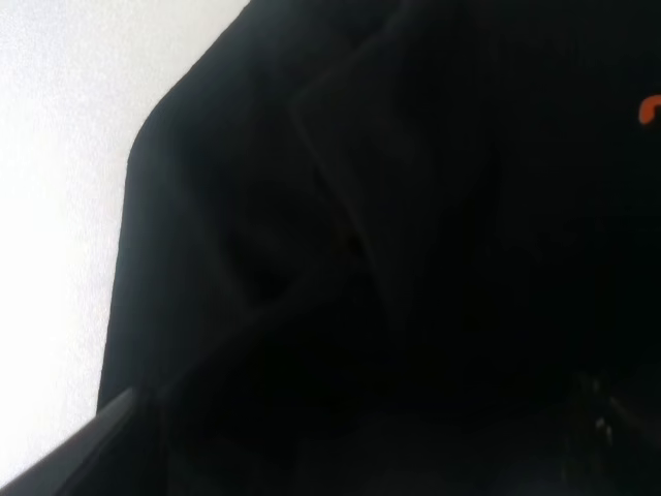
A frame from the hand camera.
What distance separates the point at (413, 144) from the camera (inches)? 6.6
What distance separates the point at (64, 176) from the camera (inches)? 6.6
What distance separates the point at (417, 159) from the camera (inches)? 6.6
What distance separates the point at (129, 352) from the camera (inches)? 6.9
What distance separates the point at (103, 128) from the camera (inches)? 6.6
